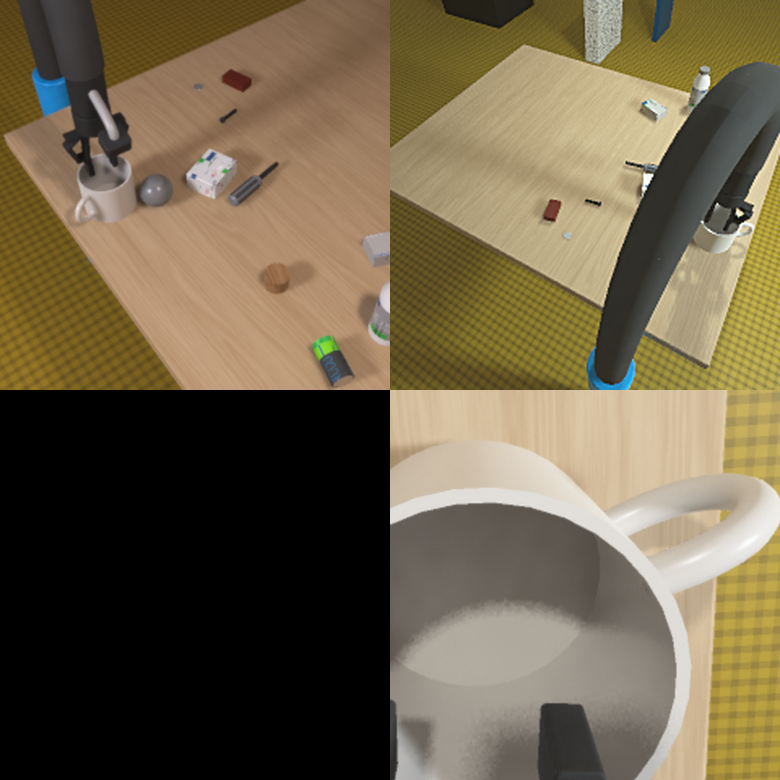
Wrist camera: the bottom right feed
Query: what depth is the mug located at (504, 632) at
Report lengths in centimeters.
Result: Roughly 20.4 centimeters.
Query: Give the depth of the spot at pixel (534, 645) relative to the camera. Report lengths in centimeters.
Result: Roughly 20.8 centimeters.
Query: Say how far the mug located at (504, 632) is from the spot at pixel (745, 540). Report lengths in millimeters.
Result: It comes to 94 millimeters.
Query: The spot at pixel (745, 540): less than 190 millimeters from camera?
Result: Yes
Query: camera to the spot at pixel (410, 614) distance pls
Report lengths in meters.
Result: Somewhere near 0.194 meters.
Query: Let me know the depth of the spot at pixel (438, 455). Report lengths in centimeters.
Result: I'd estimate 16.0 centimeters.
